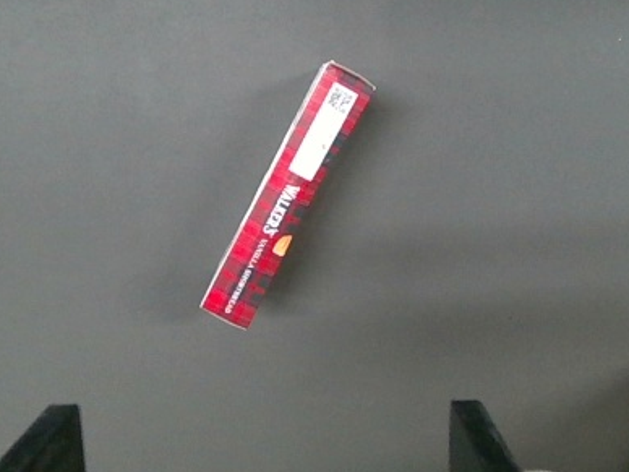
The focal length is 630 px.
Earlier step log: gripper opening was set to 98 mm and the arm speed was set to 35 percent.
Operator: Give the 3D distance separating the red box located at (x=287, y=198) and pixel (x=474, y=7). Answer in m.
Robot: 0.231
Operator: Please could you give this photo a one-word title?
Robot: Shortbread
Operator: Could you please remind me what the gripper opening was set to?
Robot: The gripper opening was set to 98 mm.
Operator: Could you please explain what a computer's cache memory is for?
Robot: Cache memory keeps frequently used data close to the processor so it can be accessed more quickly.
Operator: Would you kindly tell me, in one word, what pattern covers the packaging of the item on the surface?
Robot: Tartan
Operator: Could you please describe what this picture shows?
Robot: A narrow red tartan box of Walkers shortbread lies at an angle on a plain grey surface, with two dark gripper fingertips visible at the bottom edge.
